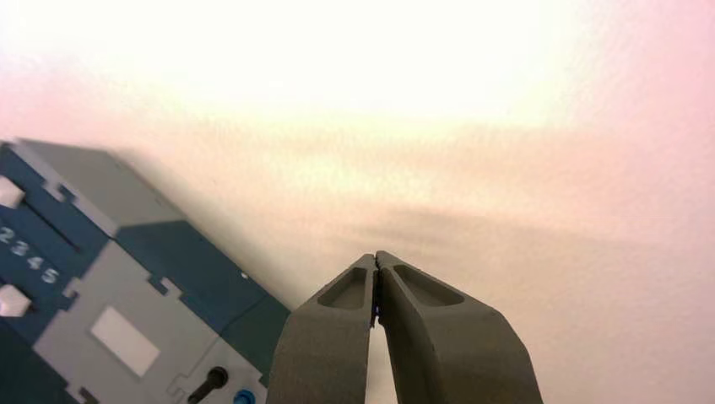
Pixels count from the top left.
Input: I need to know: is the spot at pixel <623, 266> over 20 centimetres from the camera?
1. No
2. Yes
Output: 2.
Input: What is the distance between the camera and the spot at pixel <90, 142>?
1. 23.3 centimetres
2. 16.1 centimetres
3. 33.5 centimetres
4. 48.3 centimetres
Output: 3.
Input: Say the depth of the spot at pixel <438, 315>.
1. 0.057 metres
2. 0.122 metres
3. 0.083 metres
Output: 3.
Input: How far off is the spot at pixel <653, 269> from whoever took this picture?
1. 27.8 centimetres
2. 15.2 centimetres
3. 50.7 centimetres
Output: 1.
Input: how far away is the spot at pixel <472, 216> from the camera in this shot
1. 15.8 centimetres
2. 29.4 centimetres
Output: 2.
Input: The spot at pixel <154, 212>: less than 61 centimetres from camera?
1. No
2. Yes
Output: 2.
